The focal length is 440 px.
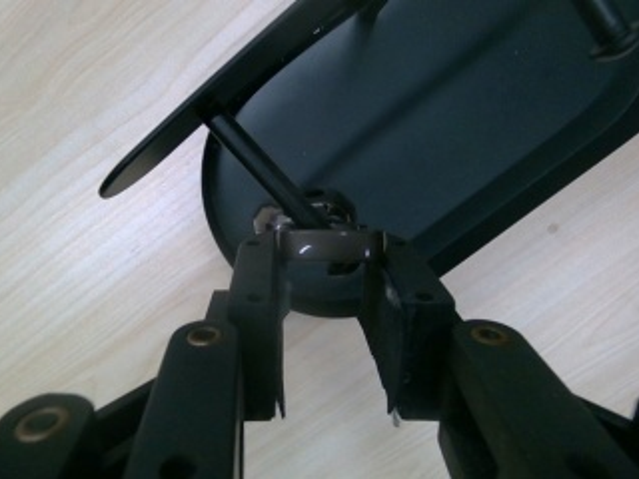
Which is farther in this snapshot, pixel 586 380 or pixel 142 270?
pixel 586 380

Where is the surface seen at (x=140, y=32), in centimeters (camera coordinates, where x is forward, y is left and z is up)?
(23.5, 10.1, 11.7)

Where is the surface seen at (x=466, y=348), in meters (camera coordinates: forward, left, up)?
(0.071, -0.023, -0.017)

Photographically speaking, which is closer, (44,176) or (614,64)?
(44,176)

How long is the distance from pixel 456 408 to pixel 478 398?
0.48 inches

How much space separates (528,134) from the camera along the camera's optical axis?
26.9 cm

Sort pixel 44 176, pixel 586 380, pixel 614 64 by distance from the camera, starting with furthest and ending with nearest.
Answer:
pixel 586 380 → pixel 614 64 → pixel 44 176

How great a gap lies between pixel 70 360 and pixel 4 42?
19.3 cm

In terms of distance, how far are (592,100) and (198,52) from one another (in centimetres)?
23.2

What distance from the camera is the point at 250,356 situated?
0.248 feet

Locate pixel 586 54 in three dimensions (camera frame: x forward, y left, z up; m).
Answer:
(0.264, -0.153, 0.107)

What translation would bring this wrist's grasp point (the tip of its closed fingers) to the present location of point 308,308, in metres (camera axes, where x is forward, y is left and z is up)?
(0.155, 0.007, -0.035)

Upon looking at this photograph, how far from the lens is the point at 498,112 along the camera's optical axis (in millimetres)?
265

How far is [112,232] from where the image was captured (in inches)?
9.96

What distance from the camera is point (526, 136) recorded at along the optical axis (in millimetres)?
269

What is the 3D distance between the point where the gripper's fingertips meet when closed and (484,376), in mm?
57

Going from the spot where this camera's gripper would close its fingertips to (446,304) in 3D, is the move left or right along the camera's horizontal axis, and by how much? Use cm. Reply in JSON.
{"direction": "right", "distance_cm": 2.2}

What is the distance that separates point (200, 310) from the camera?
267mm

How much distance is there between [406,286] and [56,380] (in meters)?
0.27

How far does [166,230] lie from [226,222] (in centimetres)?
3.7

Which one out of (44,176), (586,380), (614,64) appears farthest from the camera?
(586,380)

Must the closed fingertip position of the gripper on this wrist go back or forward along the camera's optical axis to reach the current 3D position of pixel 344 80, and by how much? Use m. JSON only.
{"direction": "forward", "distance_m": 0.138}

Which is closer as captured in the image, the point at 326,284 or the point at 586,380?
the point at 326,284

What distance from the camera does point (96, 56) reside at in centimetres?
23.5

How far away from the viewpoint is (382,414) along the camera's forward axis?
29.2cm

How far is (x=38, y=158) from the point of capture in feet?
0.79

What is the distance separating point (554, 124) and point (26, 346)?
35.3 cm
